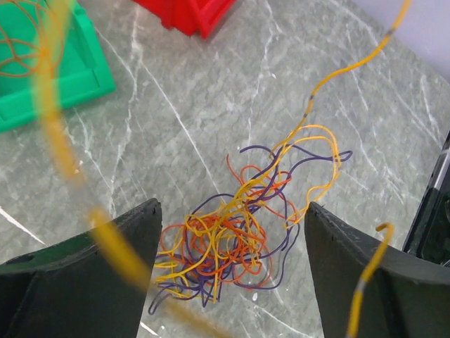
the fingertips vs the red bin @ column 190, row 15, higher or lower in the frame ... Lower.
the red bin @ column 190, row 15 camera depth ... 14.9 in.
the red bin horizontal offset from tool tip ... 2.6 in left.
